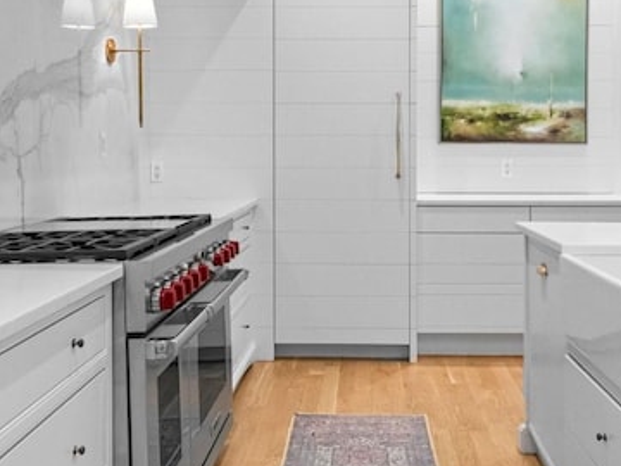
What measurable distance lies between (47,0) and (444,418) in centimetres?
220

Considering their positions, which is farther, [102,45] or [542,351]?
[102,45]

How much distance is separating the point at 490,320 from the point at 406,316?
0.45 meters

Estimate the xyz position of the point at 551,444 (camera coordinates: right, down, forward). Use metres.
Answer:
(0.77, 0.67, 2.64)

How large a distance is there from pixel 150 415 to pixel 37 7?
1424 mm

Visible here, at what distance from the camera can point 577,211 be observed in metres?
4.21

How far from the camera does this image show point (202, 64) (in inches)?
167

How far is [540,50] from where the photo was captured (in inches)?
182

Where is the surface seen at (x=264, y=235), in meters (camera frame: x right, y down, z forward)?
(-0.23, 0.01, 4.32)

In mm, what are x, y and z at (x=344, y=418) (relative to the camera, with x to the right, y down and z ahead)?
(141, 757, 3449)

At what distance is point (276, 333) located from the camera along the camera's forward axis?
4.36 metres

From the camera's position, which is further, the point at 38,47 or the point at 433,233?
the point at 433,233

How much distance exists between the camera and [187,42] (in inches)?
167

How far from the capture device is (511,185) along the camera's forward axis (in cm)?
472

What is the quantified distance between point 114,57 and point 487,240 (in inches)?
81.9

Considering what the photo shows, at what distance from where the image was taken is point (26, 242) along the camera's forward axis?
2084 mm

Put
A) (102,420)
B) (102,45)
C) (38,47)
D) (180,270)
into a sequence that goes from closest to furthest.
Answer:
(102,420)
(180,270)
(38,47)
(102,45)

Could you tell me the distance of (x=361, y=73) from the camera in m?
4.23

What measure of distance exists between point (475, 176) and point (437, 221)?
0.56 m

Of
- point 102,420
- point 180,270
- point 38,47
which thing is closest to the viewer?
point 102,420

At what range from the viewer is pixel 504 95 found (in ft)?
15.3

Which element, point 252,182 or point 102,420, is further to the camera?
point 252,182

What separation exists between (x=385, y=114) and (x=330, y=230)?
67 cm
